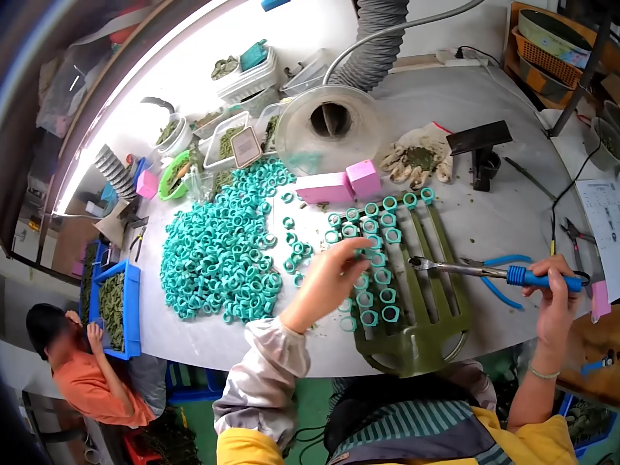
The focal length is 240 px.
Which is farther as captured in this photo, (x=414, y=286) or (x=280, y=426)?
(x=414, y=286)

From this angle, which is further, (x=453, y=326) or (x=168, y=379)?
(x=168, y=379)

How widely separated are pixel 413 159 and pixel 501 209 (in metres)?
0.22

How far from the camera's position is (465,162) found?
430 millimetres

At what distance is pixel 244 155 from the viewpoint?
615 millimetres

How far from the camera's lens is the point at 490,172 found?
0.39 meters

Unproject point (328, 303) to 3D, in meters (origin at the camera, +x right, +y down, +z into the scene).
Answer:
(0.023, 0.093, 0.303)

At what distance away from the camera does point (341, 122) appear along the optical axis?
58.2 centimetres

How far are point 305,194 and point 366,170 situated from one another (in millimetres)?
144

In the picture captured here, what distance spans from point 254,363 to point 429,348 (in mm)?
265

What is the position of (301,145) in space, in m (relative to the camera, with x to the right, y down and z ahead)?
(-0.025, -0.226, 0.594)

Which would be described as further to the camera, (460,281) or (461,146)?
(461,146)

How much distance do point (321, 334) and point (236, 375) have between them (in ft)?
0.62

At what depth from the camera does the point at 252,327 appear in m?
0.31

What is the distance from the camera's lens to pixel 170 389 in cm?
92.3

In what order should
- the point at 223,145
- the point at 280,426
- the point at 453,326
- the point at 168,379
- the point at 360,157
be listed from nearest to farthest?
the point at 280,426
the point at 453,326
the point at 360,157
the point at 223,145
the point at 168,379

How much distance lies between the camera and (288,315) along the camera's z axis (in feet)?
1.01

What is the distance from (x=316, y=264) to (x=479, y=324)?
29.5cm

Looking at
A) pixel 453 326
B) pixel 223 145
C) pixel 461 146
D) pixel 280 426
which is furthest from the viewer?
pixel 223 145

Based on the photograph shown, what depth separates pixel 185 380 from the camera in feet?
4.36

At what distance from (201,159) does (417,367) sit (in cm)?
79.2

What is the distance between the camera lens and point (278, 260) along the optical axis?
1.715 ft

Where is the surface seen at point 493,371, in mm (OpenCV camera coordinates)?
(883, 689, 761)
